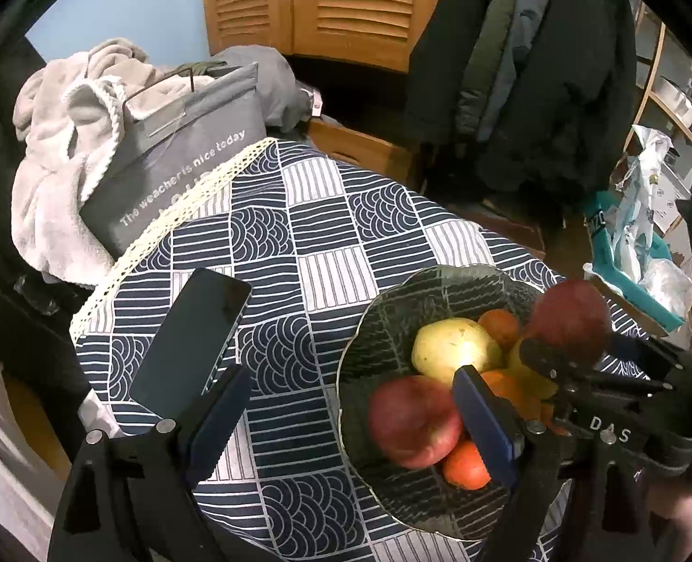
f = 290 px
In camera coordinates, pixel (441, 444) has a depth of 16.7 centimeters.
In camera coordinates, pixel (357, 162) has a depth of 78.0 centimeters.
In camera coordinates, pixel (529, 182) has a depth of 53.5 centimeters.
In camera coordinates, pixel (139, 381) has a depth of 20.4 centimeters.
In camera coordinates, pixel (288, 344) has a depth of 25.5 centimeters.
